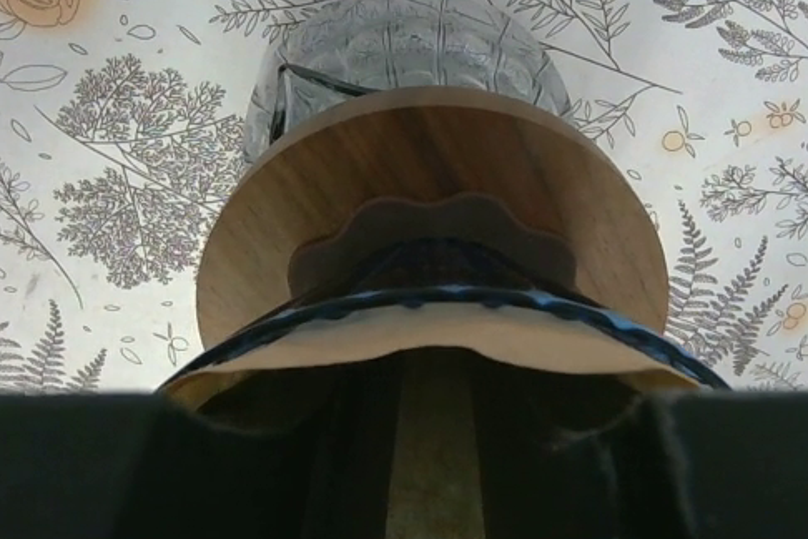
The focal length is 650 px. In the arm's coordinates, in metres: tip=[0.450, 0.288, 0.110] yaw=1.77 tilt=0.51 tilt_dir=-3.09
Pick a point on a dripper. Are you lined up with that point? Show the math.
Dripper: pixel (429, 200)
Going straight down, the gripper lands at: (411, 157)
Gap right in the image ~ -0.002 m
Gap up in the image ~ 0.028 m (measured parallel to the ground, though from here the point appears below the landing spot)
Image right, in the arm's axes = (cos(yaw), sin(yaw)) = (cos(1.77), sin(1.77)) = (-0.198, 0.980)
Image up, in the arm's axes = (-sin(yaw), cos(yaw)) = (-0.980, -0.198)
Move = gap right * image right + gap up * image up = -0.002 * (-0.198, 0.980) + 0.028 * (-0.980, -0.198) = (-0.027, -0.008) m
Target = tip + move = (0.450, 0.288) + (-0.027, -0.008) = (0.423, 0.280) m
Distance to move = sqrt((-0.027)**2 + (-0.008)**2) = 0.028 m
Lined up (within 0.02 m)? 0.028 >= 0.02, so no
